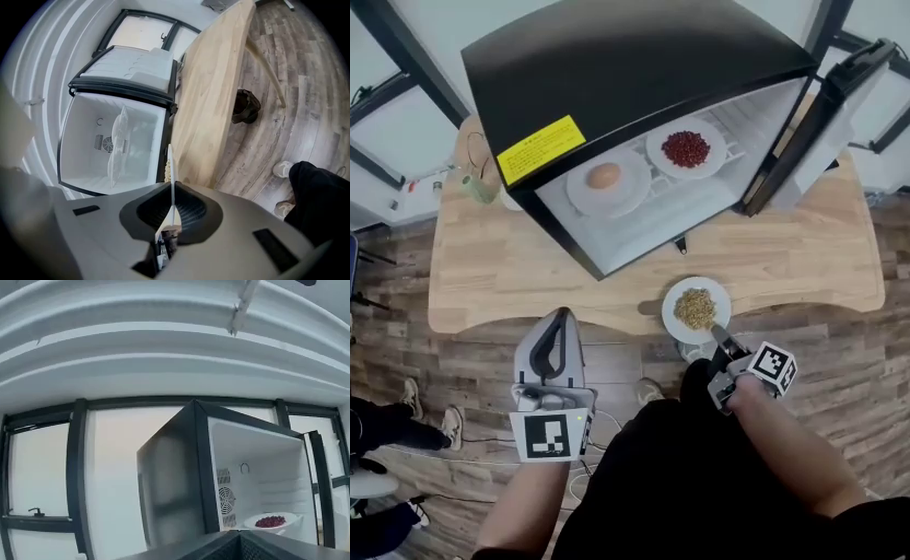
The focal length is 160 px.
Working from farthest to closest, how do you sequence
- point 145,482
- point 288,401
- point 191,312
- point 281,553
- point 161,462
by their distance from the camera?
point 288,401, point 191,312, point 145,482, point 161,462, point 281,553

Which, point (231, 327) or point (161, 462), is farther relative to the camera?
point (231, 327)

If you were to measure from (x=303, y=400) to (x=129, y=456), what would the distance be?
1648mm

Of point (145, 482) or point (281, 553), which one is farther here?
point (145, 482)

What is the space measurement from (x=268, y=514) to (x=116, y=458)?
107.3 cm

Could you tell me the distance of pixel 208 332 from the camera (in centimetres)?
101.2

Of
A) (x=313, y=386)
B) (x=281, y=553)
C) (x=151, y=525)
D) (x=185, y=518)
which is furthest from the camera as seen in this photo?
(x=313, y=386)

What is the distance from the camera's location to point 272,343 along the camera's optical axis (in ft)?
3.328

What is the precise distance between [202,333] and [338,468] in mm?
1893

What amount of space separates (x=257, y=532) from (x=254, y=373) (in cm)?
120.3

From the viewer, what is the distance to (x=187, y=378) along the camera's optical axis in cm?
110.9

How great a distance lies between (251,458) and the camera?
0.504 meters

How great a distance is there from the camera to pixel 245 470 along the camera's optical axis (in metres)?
0.491

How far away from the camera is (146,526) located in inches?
15.04

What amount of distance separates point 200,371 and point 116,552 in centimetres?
137.4

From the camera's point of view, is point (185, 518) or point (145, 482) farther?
point (145, 482)

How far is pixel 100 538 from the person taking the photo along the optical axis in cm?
95.5

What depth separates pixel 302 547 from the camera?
0.047 meters

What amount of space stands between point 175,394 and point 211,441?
113.1 cm

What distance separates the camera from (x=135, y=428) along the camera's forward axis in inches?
49.46

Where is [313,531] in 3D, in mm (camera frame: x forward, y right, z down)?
(263, 385, 325)

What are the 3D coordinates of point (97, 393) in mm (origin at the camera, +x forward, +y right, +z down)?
(1234, -579, -209)

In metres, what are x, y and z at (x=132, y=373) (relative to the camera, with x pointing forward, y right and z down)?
(1.062, -0.272, -0.296)
